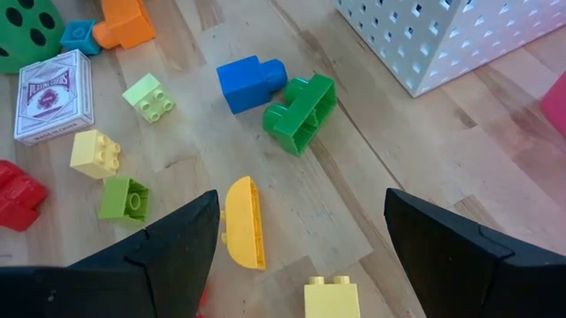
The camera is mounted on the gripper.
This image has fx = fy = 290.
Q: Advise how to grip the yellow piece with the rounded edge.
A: Close the fingers gently across its thin, flat sides so that it doesn't slip or roll.
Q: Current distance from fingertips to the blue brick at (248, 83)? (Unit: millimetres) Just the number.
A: 165
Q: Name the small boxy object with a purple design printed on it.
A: A deck of playing cards, it seems
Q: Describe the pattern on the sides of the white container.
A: Its sides are covered in rows of small holes.
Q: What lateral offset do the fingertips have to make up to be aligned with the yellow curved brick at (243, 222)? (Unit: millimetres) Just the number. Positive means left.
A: 37
